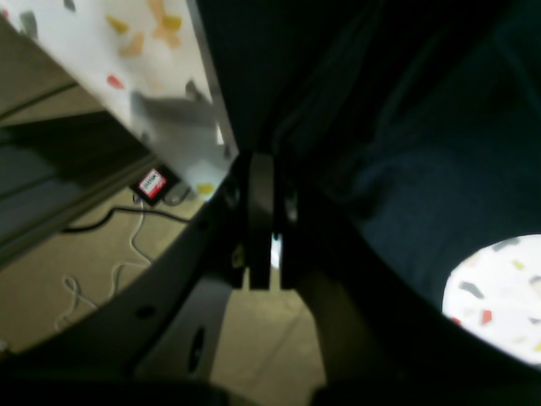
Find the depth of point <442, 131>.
5.8 in
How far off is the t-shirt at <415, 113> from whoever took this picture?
5.7 in
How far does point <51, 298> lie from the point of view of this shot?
47.3 in
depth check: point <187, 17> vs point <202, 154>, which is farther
Point <202, 154>
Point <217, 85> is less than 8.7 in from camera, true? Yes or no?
Yes
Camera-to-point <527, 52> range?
5.3 in
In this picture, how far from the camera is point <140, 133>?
6.0 in
